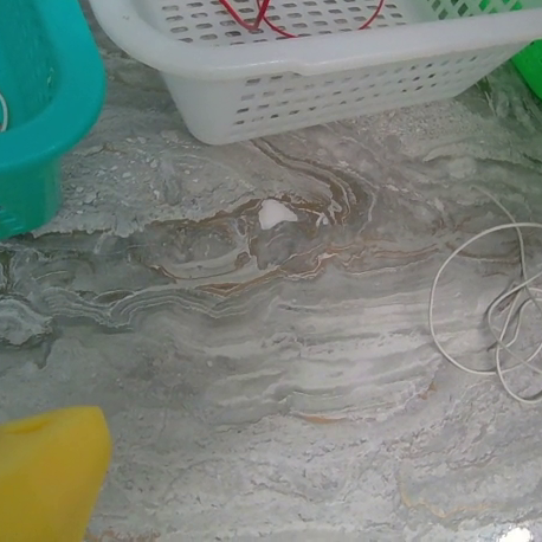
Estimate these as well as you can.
Tell me the horizontal and vertical moves to align the end effector with the teal basket at column 37, row 51.
Answer:
The end effector points straight at the teal basket at column 37, row 51 after shifting 11.3 cm left and 6.8 cm up.
How far are the fingers' ends from the white basket at column 447, row 27?
Answer:
Distance from the fingertips to the white basket at column 447, row 27: 17.6 cm.
Quick check: fingertips to the teal basket at column 37, row 51, along the approach axis, how far?
Answer:
Looking down the gripper's axis, the fingertips are behind the teal basket at column 37, row 51 by 11.9 cm.
